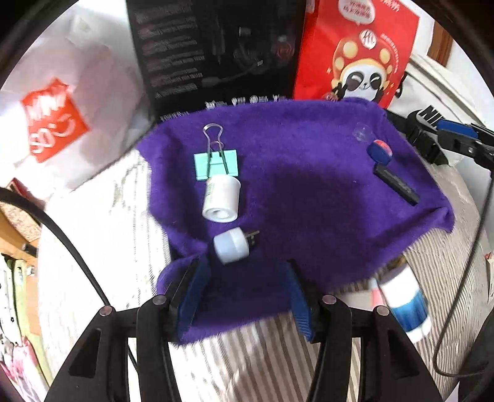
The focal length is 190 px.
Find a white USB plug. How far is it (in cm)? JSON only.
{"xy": [233, 245], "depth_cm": 13.6}
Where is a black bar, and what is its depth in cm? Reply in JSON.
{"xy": [396, 185], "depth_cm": 18.0}
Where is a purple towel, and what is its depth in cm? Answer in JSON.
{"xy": [303, 185], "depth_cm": 18.6}
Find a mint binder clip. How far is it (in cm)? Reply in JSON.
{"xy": [216, 162], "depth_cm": 17.9}
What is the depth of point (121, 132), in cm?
18.7
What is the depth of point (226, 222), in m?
0.166
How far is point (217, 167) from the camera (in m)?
0.181
